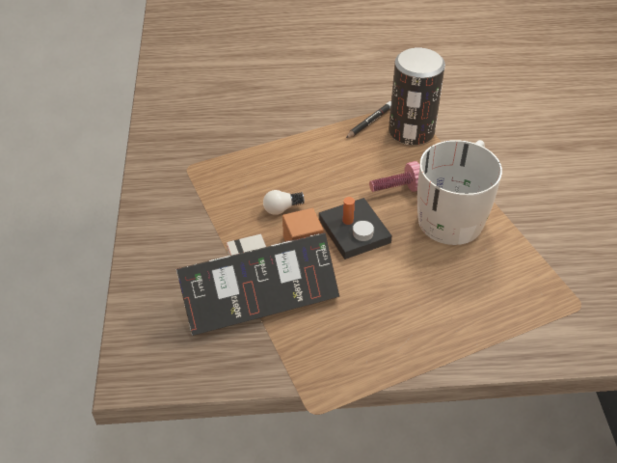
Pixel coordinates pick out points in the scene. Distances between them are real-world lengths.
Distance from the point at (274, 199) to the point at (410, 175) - 0.182 meters
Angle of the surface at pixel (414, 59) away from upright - 90°
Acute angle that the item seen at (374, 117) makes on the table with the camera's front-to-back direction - 42°
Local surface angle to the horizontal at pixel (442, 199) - 89°
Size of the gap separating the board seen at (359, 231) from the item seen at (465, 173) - 0.043 meters
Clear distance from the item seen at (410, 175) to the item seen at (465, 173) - 0.012 meters
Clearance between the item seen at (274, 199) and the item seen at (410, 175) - 0.089 meters
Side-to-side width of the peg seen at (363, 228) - 0.025 meters
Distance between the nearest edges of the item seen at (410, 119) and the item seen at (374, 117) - 0.020 meters
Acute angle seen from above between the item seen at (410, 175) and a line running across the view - 18°
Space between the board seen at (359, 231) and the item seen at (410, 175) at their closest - 0.015 meters
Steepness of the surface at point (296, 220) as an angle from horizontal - 0°
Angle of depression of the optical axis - 47°
